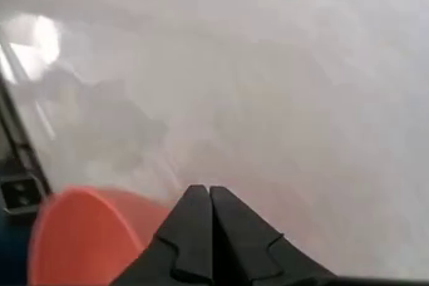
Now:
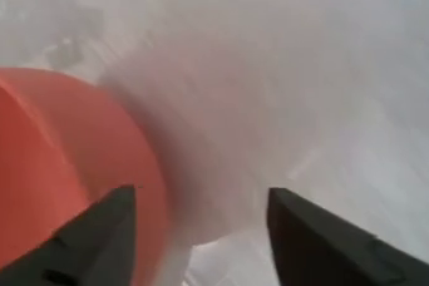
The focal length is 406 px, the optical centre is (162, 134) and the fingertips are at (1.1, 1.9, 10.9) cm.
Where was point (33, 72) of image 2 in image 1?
[127, 195]
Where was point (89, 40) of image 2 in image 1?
[151, 148]
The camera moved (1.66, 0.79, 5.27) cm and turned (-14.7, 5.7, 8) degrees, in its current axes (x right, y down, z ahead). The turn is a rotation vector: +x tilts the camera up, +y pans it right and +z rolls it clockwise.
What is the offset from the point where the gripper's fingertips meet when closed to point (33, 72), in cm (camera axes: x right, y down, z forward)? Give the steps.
Match in image 1: (127, 195)
Lens distortion: small
Without the rotation = (127, 195) rotated by (14.7, -5.7, -8) degrees = (88, 98)
Shift in x = 88 - 33 = 55 px
Pixels from centre = 88 - 162 = -74 px
Depth = (focal length * move right - pixels from centre * move ahead) / shift = (406 * 1.66 - (-74) * 5.27) / 55 = (673.96 - (-389.98)) / 55 = 1063.94 / 55 = 19.3 cm
Right of the camera = (x - centre x) * depth / focal length = (33 - 162) * 19.3 / 406 = -6.1 cm
Down from the camera = (y - centre y) * depth / focal length = (72 - 134) * 19.3 / 406 = -2.9 cm
Offset = (right, down, depth) - fingertips = (-6.1, -2.9, 19.3) - (1.1, 1.9, 10.9) = (-7.2, -4.8, 8.4) cm
Between the fingers? no
